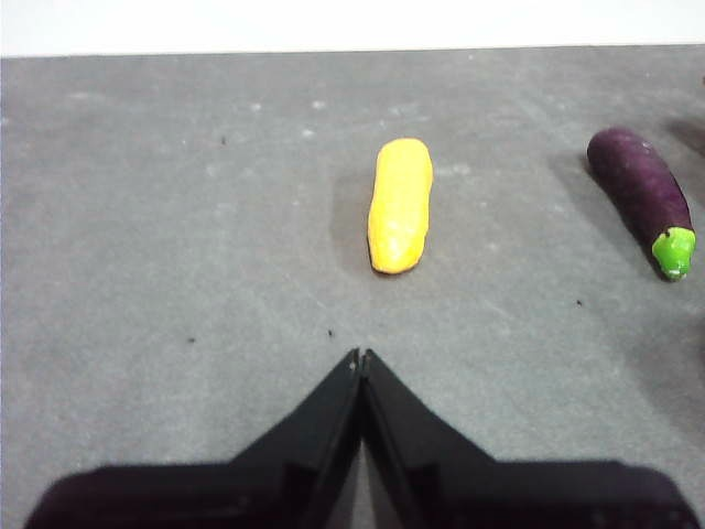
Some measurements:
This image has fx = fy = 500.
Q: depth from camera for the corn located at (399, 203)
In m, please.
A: Looks like 0.310 m.
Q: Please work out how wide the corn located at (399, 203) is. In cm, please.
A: It's about 3.7 cm across.
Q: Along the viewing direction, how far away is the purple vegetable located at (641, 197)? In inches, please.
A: It's roughly 13.5 in from the lens.
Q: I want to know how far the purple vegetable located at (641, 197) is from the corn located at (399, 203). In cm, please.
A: They're about 17.1 cm apart.
